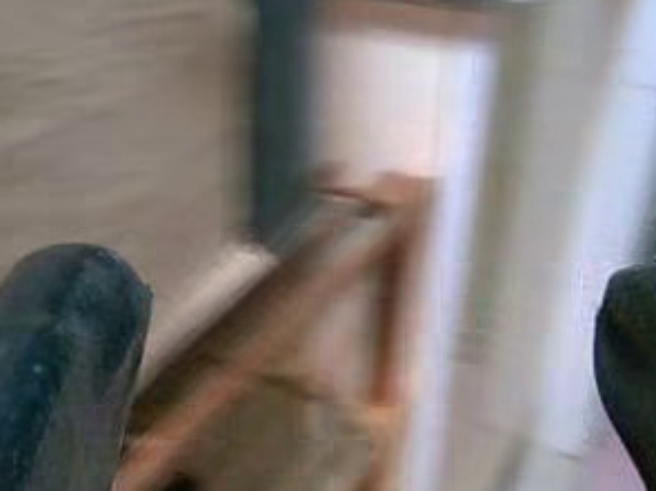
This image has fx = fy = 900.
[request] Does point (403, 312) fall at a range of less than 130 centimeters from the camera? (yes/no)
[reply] yes
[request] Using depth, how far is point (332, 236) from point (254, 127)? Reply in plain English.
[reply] ~15.1 centimeters
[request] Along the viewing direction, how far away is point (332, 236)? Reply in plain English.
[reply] I'd say 53.6 centimeters.
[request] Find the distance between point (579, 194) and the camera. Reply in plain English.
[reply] Somewhere near 108.4 centimeters.
